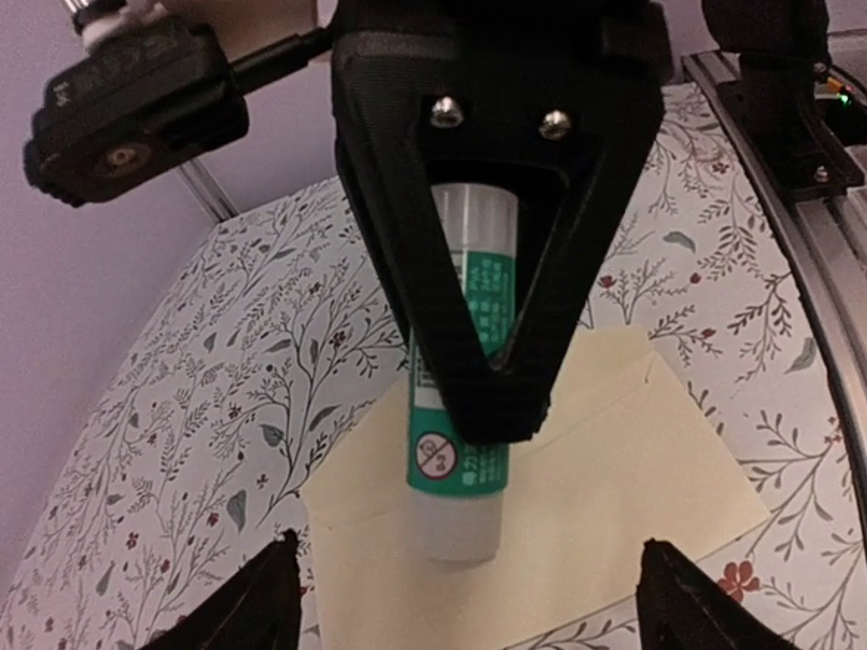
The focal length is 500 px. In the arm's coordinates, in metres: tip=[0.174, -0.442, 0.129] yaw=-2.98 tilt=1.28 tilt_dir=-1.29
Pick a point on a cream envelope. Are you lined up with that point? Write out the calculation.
Cream envelope: at (627, 466)
Spot straight below the gripper: (581, 646)
Error right in the picture ≈ 0.031 m
Error up in the picture ≈ 0.081 m
Picture right, in the arm's axes = (cos(yaw), sin(yaw)) = (cos(-2.98), sin(-2.98)) = (-0.987, -0.161)
Picture up, in the arm's axes = (-sin(yaw), cos(yaw)) = (0.161, -0.987)
Move = error right × picture right + error up × picture up = 0.031 × (-0.987, -0.161) + 0.081 × (0.161, -0.987) = (-0.018, -0.085) m
New position = tip + move = (0.174, -0.442) + (-0.018, -0.085) = (0.156, -0.527) m
Length of the move = √((-0.018)² + (-0.085)²) = 0.087 m
Lined up (within 0.02 m)? 0.087 ≥ 0.02, so no
